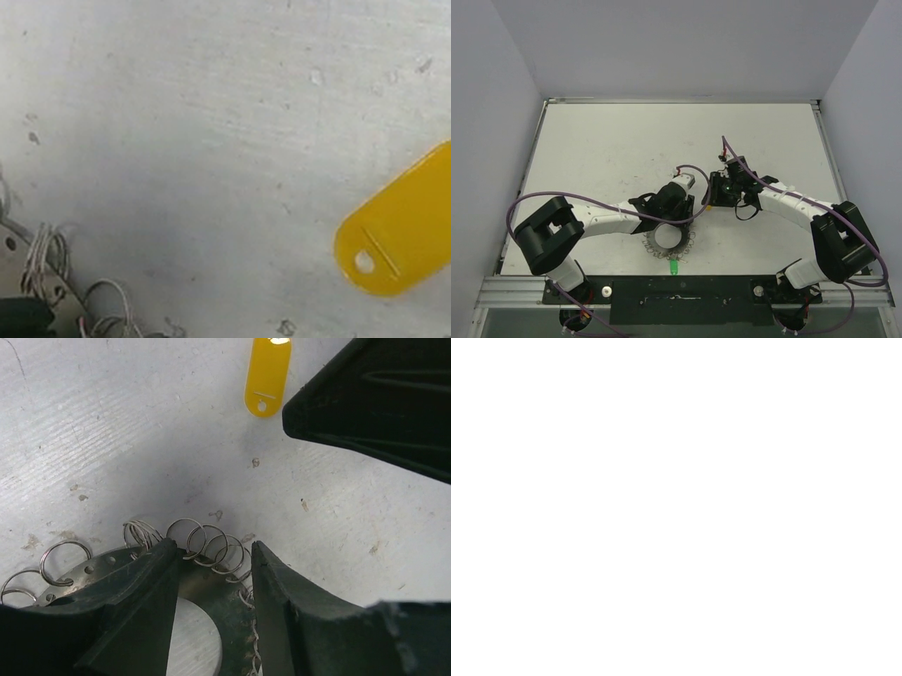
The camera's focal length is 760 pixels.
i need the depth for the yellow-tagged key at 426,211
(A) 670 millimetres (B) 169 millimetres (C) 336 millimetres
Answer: B
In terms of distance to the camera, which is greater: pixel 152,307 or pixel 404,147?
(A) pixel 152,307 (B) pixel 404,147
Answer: A
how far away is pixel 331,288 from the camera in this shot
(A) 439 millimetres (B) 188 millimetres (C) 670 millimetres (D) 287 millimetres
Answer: B
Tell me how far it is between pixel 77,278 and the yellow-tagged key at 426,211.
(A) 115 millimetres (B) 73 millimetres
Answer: A
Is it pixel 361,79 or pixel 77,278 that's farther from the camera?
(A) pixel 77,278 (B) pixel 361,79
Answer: A
